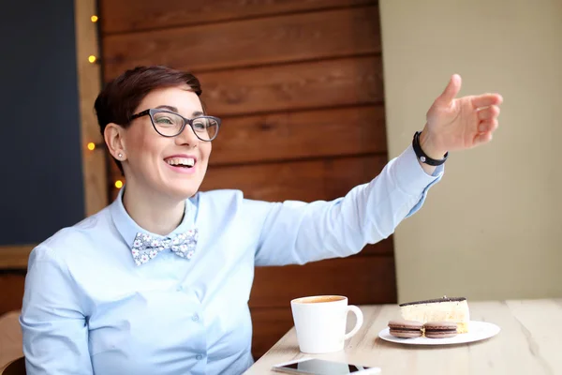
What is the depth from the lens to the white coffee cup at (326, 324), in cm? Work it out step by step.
Edge pixels: (293, 321), (363, 321)
Physical size parallel to the image plane ~ 13.1 cm
Apparent size = 363 - 293 = 70 px
Focal length ~ 650 px
Distance = focal length * physical size / apparent size = 650 * 13.1 / 70 = 121.6 cm
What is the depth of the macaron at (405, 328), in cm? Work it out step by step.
Edge pixels: (388, 328), (423, 329)
Physical size parallel to the image plane ~ 6.4 cm
Apparent size = sqrt((423 - 388)**2 + (329 - 328)**2) = 35 px
Distance = focal length * physical size / apparent size = 650 * 6.4 / 35 = 118.9 cm
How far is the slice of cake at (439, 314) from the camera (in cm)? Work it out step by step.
Edge pixels: (400, 315), (470, 315)
Physical size parallel to the image plane ~ 13.8 cm
Apparent size = 470 - 400 = 70 px
Distance = focal length * physical size / apparent size = 650 * 13.8 / 70 = 128.1 cm
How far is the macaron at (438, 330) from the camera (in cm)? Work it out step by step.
Edge pixels: (423, 330), (457, 330)
Physical size parallel to the image plane ~ 6.2 cm
Apparent size = 457 - 423 = 34 px
Distance = focal length * physical size / apparent size = 650 * 6.2 / 34 = 118.5 cm
